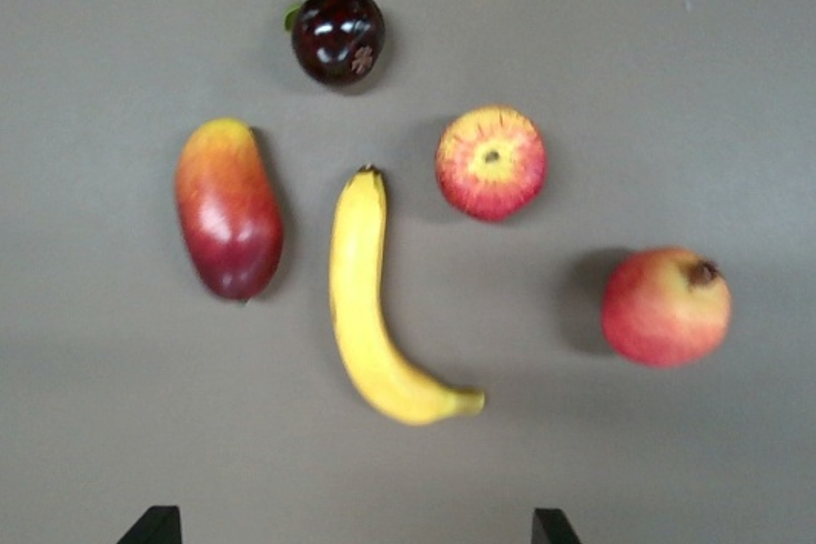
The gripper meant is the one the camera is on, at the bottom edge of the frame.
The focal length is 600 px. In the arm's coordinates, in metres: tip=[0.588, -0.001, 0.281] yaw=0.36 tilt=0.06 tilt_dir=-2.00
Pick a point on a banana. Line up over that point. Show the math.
Banana: pixel (404, 392)
Spot straight below the gripper: (394, 357)
Offset right in the picture ≈ 0.008 m
Offset up in the picture ≈ -0.025 m
Picture right, in the arm's axes = (cos(yaw), sin(yaw)) = (cos(0.36), sin(0.36)) = (0.936, 0.352)
Picture up, in the arm's axes = (-sin(yaw), cos(yaw)) = (-0.352, 0.936)
Move = offset right × picture right + offset up × picture up = 0.008 × (0.936, 0.352) + (-0.025) × (-0.352, 0.936) = (0.016, -0.021) m
Goal = tip + move = (0.588, -0.001) + (0.016, -0.021) = (0.604, -0.022) m
Length of the move = √(0.016² + (-0.021)²) = 0.026 m
Already lined up (within 0.02 m)? 0.026 ≥ 0.02, so no
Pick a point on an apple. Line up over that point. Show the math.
Apple: pixel (667, 294)
Spot straight below the gripper: (394, 357)
Offset right in the picture ≈ 0.169 m
Offset up in the picture ≈ 0.046 m
Picture right, in the arm's axes = (cos(yaw), sin(yaw)) = (cos(0.36), sin(0.36)) = (0.936, 0.352)
Picture up, in the arm's axes = (-sin(yaw), cos(yaw)) = (-0.352, 0.936)
Move = offset right × picture right + offset up × picture up = 0.169 × (0.936, 0.352) + 0.046 × (-0.352, 0.936) = (0.142, 0.103) m
Goal = tip + move = (0.588, -0.001) + (0.142, 0.103) = (0.730, 0.102) m
Length of the move = √(0.142² + 0.103²) = 0.175 m
Already lined up (within 0.02 m)? 0.175 ≥ 0.02, so no
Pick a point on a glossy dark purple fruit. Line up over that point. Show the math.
Glossy dark purple fruit: pixel (335, 28)
Spot straight below the gripper: (394, 357)
Offset right in the picture ≈ -0.031 m
Offset up in the picture ≈ 0.212 m
Picture right, in the arm's axes = (cos(yaw), sin(yaw)) = (cos(0.36), sin(0.36)) = (0.936, 0.352)
Picture up, in the arm's axes = (-sin(yaw), cos(yaw)) = (-0.352, 0.936)
Move = offset right × picture right + offset up × picture up = -0.031 × (0.936, 0.352) + 0.212 × (-0.352, 0.936) = (-0.104, 0.188) m
Goal = tip + move = (0.588, -0.001) + (-0.104, 0.188) = (0.484, 0.187) m
Length of the move = √((-0.104)² + 0.188²) = 0.215 m
Already lined up (within 0.02 m)? 0.215 ≥ 0.02, so no
